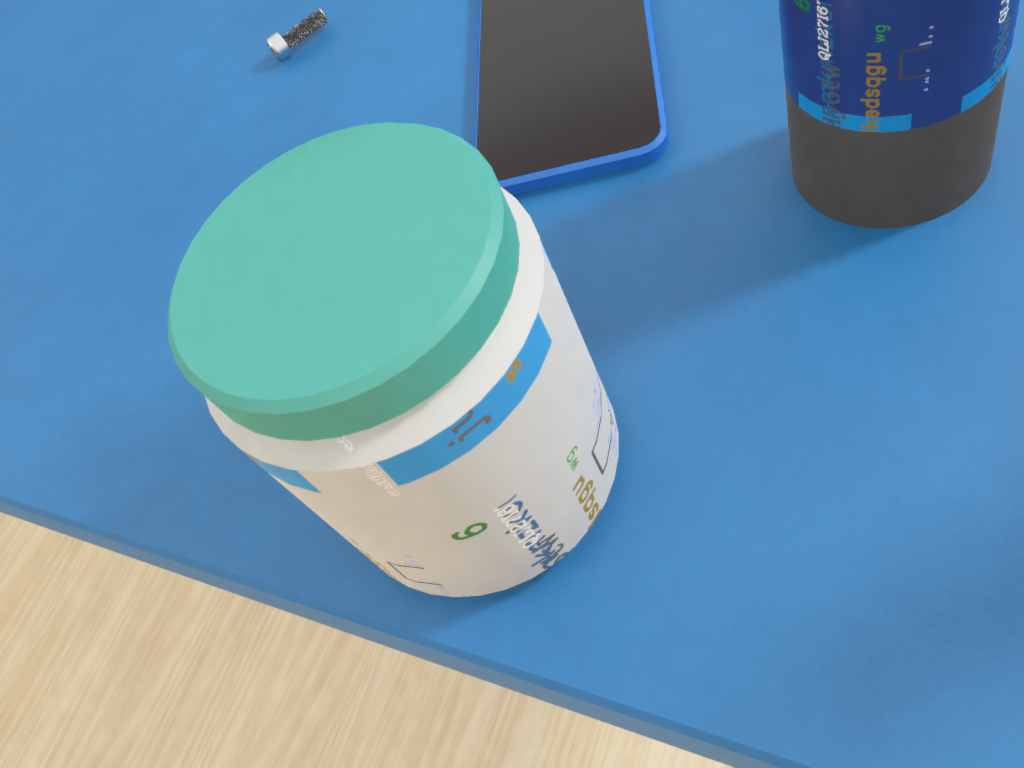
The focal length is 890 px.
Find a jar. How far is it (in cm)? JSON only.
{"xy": [400, 357], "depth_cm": 16.8}
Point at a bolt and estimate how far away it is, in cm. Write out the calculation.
Position in the image: (295, 35)
Opposite edges: (272, 52), (323, 13)
Size in the image = √((323 - 272)² + (52 - 13)²) = 64 px
Physical size ≈ 3.1 cm
Depth = focal length · physical size / size in the image = 890 · 3.1 / 64 = 43.1 cm
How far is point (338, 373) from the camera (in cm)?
17.0
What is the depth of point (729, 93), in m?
0.327
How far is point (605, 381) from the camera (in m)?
0.277
